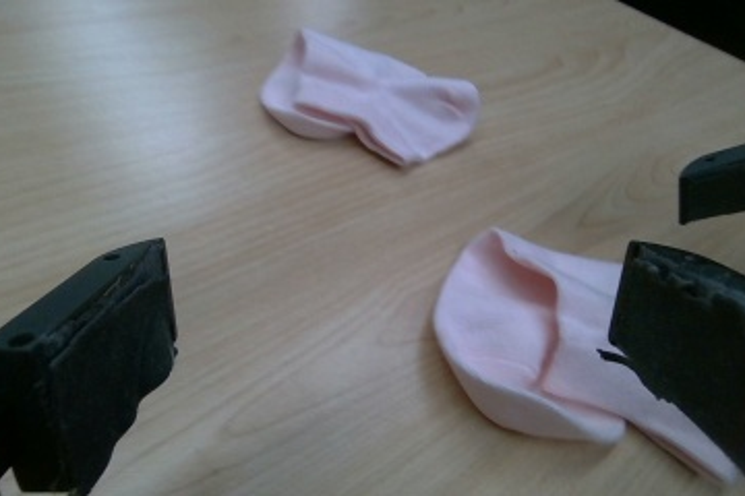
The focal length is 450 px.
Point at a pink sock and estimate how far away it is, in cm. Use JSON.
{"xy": [340, 89], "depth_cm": 23.1}
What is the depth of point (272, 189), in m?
0.199
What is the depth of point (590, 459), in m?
0.140
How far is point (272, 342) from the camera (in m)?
0.149
